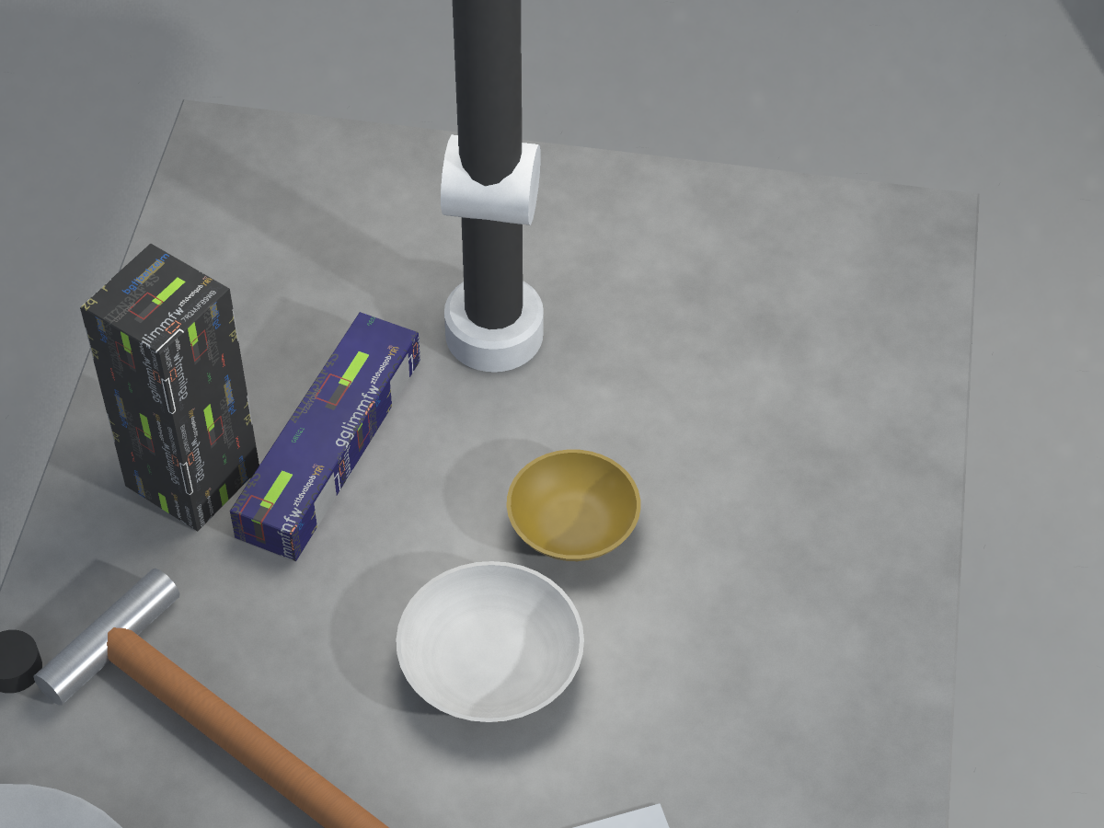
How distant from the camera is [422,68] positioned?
113.65 inches

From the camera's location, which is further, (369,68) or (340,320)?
(369,68)

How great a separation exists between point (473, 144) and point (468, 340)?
0.637 feet

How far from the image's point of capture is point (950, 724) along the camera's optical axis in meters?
1.437

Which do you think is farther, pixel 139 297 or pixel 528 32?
pixel 528 32

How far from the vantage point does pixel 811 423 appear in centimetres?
159.1

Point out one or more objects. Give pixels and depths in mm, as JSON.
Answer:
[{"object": "box", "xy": [326, 437], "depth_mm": 1536}]

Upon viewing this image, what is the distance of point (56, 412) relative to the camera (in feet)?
8.286

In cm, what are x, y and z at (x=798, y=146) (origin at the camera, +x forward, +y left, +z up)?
(280.3, -32.1, 34.8)

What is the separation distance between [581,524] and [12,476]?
1137mm

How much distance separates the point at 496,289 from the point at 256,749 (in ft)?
1.255

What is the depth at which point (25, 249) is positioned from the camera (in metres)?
2.682

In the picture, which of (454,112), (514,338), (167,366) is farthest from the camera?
(454,112)

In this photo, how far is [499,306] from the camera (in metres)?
1.579

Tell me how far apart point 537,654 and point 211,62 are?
1.626 metres

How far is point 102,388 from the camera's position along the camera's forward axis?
1.459 meters

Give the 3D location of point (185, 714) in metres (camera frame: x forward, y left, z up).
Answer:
(1.417, 0.242, -0.198)

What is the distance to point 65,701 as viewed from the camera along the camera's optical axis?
1.434 metres
